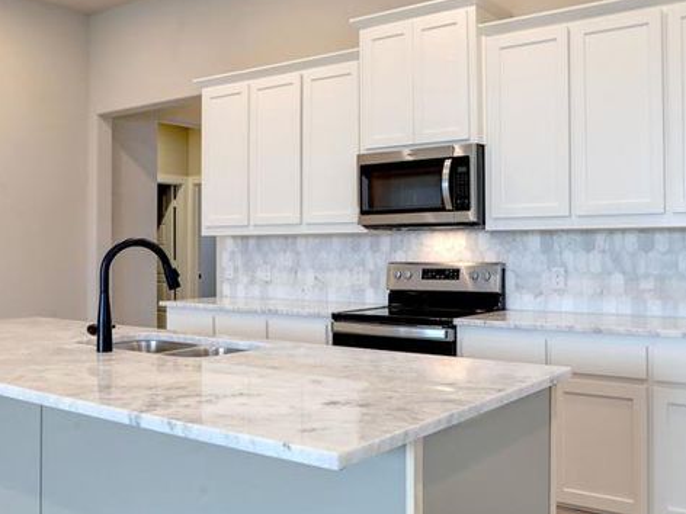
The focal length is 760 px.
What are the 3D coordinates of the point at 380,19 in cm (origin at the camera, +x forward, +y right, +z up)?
(407, 20, 129)

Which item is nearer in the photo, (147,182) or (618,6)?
(618,6)

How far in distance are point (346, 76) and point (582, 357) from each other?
84.5 inches

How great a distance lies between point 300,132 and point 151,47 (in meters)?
2.00

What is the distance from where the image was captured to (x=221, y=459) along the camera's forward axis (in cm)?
182

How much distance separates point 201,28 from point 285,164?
1.58 metres

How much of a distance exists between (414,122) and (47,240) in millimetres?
3545

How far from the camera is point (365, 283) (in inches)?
185

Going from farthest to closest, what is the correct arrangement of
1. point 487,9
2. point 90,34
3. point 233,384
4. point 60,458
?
1. point 90,34
2. point 487,9
3. point 60,458
4. point 233,384

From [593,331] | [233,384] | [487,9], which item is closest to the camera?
[233,384]

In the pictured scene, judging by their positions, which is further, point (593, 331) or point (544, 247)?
point (544, 247)

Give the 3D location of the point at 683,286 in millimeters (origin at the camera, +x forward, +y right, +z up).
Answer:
(3445, 1584, -138)

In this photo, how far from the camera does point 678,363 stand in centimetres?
296

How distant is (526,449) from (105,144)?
5.36 m

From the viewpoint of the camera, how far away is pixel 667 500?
2991 millimetres

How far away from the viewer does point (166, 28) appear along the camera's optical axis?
5.82m

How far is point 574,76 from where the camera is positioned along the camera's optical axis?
11.3ft

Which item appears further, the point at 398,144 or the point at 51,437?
the point at 398,144

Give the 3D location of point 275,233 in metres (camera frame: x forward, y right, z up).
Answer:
(4.79, -0.42, 0.15)

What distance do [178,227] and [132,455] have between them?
717 cm

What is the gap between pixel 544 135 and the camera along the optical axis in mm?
3557

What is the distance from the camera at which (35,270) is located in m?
6.05

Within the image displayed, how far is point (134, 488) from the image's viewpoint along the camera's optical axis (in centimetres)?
201
